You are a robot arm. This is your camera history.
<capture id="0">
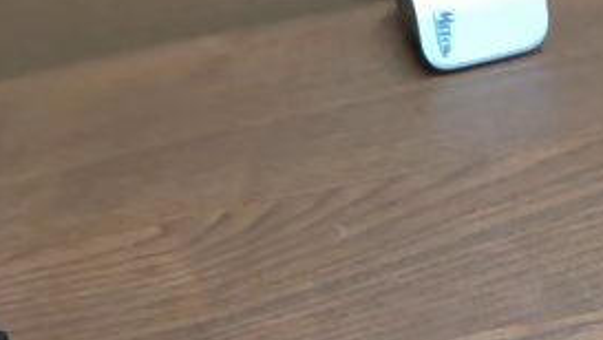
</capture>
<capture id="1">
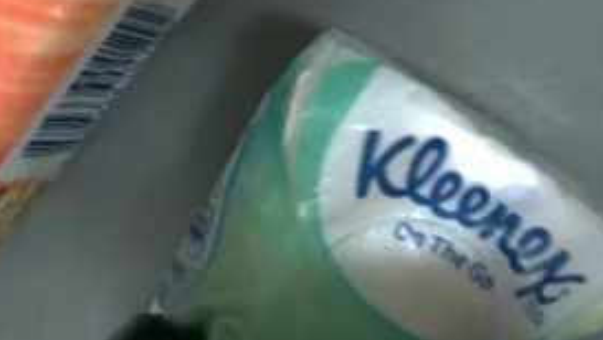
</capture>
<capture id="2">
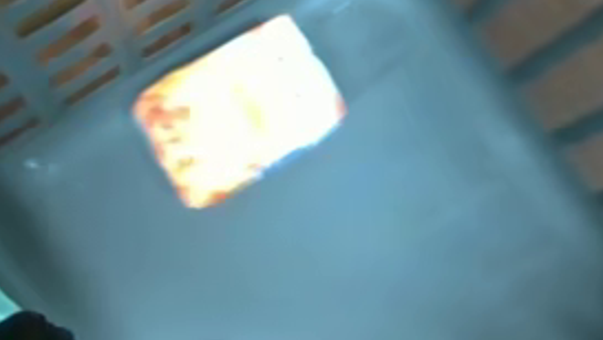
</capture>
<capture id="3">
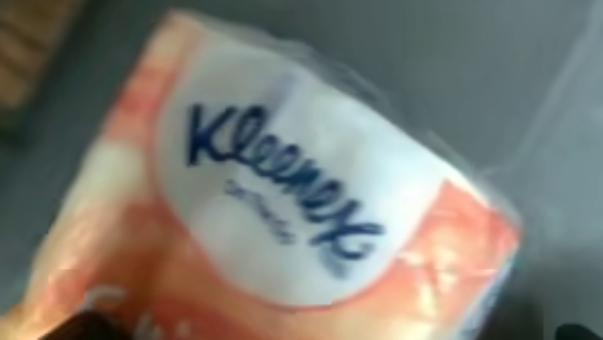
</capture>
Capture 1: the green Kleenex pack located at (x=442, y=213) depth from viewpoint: 7.9 centimeters
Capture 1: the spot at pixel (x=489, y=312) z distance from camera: 8.0 centimeters
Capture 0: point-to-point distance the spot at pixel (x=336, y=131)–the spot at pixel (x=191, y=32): 24.3 centimeters
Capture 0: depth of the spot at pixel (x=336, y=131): 45.8 centimeters
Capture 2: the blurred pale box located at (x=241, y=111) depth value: 30.6 centimeters
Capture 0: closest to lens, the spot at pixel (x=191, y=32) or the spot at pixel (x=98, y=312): The spot at pixel (x=98, y=312)
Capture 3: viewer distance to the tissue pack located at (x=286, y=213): 8.2 centimeters
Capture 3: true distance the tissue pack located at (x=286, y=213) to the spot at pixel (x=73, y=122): 4.5 centimeters
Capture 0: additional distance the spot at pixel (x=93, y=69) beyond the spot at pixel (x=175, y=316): 26.1 centimeters
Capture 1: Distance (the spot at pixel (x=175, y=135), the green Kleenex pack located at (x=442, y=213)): 4.7 centimeters
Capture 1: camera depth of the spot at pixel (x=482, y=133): 8.0 centimeters
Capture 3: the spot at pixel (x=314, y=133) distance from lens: 8.2 centimeters
